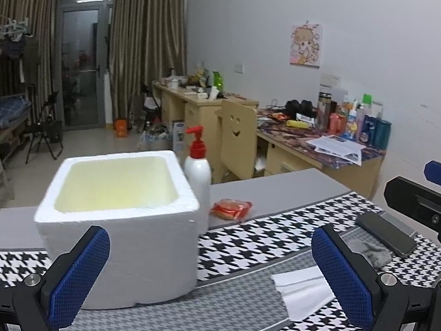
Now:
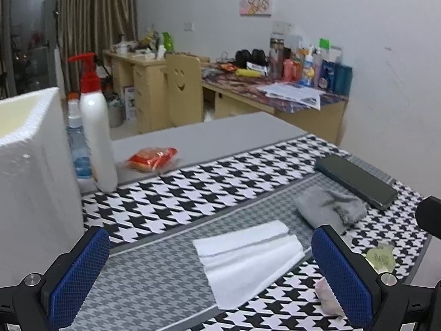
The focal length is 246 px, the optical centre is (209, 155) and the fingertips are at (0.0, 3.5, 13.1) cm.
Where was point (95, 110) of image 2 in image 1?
[203, 172]
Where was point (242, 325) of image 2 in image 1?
out of view
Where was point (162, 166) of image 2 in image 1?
[243, 217]
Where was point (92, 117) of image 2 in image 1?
[200, 178]
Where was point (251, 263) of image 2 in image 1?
[311, 292]
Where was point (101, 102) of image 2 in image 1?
[207, 167]
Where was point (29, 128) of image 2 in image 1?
[191, 200]
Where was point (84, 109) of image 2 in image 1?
[193, 171]
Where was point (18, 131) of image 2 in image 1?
[181, 201]
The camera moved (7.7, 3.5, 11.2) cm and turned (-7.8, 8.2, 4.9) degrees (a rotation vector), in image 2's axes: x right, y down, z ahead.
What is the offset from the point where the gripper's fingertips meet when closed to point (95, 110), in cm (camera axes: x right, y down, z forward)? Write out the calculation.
Same point in image 1: (203, 172)
Lens distortion: too large to triangulate
Depth ≈ 28.3 cm
Right of the camera ≈ -14.4 cm
Down from the camera ≈ -5.8 cm
Offset = (right, down, depth) - fingertips = (-14.4, -5.8, 28.3) - (0.0, 3.5, 13.1) = (-14.4, -9.3, 15.2) cm
Between the fingers? no
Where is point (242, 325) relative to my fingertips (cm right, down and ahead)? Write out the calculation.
Same point in image 1: out of view, so can't triangulate
Depth ≈ 17.9 cm
Right of the camera ≈ 3.0 cm
Down from the camera ≈ 15.1 cm
Offset = (right, down, depth) - fingertips = (3.0, 15.1, 17.9) - (0.0, 3.5, 13.1) = (3.0, 11.6, 4.8) cm
Between the fingers? no
